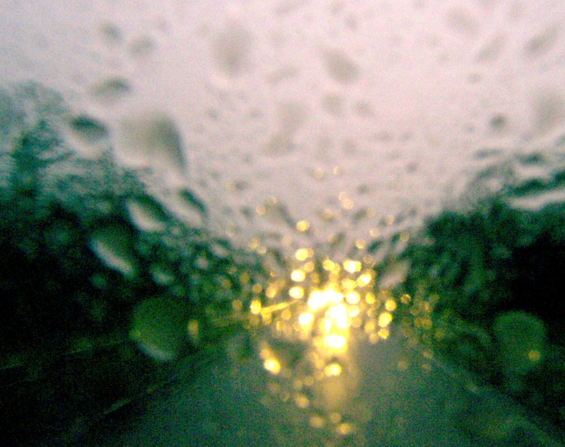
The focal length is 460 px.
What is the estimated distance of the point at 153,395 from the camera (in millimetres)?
7684

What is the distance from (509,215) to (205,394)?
23.5m

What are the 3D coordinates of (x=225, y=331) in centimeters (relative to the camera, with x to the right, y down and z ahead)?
(-215, 417, 1762)

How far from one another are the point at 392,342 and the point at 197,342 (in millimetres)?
5943

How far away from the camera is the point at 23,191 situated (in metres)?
42.8

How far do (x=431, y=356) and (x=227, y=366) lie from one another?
15.6ft

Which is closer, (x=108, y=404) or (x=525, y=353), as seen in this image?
(x=108, y=404)

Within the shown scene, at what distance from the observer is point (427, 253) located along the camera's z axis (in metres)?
45.1

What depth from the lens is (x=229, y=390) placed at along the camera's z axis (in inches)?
306

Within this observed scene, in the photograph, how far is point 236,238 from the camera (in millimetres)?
53013

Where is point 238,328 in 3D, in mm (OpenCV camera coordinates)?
(-1755, 4397, 18951)

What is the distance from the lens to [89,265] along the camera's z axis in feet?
79.7

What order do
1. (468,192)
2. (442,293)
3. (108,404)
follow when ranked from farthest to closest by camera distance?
1. (442,293)
2. (468,192)
3. (108,404)

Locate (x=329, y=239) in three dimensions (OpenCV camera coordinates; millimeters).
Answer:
(340, 123, 3233)

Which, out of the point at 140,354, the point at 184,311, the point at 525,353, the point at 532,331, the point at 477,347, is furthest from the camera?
the point at 184,311

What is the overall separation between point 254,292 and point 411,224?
25165 millimetres

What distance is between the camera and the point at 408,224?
64898mm

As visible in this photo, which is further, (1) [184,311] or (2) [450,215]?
(1) [184,311]

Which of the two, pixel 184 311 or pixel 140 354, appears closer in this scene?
pixel 140 354

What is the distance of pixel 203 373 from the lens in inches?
375

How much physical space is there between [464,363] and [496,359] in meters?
0.81

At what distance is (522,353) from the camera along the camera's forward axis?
1047 centimetres

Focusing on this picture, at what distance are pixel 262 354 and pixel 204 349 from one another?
173 cm
